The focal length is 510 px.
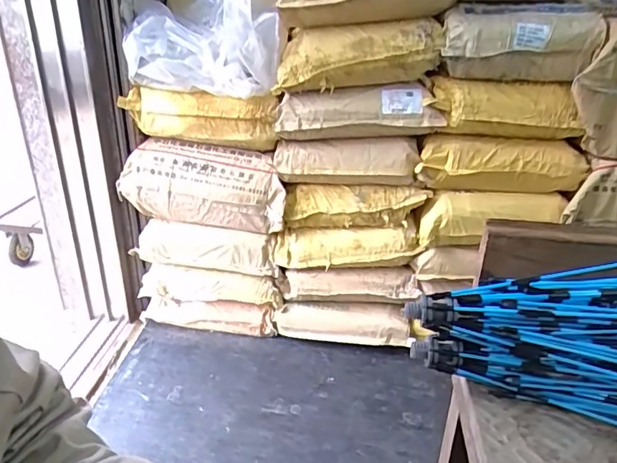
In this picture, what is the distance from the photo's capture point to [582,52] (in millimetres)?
1174

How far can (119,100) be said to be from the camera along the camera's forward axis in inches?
51.59

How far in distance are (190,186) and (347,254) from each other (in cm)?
47.8

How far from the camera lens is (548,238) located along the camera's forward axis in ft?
1.36

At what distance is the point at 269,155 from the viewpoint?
4.530 ft

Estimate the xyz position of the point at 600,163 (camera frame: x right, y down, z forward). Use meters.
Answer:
(0.731, -0.171, 1.266)

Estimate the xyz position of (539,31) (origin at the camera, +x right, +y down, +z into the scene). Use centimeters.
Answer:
(53.6, -46.4, 117.4)

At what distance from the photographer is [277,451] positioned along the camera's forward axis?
1215 mm

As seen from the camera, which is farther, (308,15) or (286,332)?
(286,332)

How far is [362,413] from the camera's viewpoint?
4.378 feet

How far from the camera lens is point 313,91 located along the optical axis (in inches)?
50.79

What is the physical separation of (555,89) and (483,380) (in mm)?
1095

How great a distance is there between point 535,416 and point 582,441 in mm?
31

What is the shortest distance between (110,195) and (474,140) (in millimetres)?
1009

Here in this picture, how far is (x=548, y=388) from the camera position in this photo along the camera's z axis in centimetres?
36.3

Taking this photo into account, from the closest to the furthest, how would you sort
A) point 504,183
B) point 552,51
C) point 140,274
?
1. point 552,51
2. point 504,183
3. point 140,274

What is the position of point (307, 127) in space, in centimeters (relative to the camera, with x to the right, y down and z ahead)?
(-0.4, -27.2, 132.2)

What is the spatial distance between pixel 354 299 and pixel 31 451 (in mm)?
1260

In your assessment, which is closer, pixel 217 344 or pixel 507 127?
pixel 507 127

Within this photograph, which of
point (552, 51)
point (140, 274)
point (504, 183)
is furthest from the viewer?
point (140, 274)

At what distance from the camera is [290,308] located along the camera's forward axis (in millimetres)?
1528

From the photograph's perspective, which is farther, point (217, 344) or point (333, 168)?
point (217, 344)

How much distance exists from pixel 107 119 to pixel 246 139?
37.4cm
